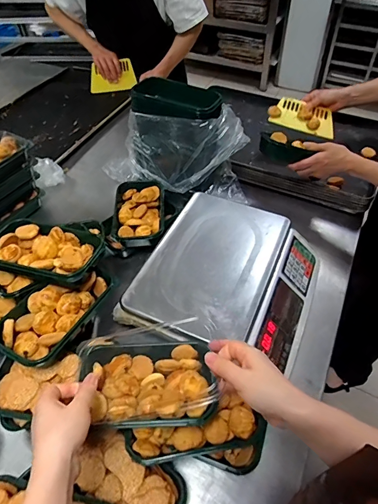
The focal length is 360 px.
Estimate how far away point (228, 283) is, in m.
0.65
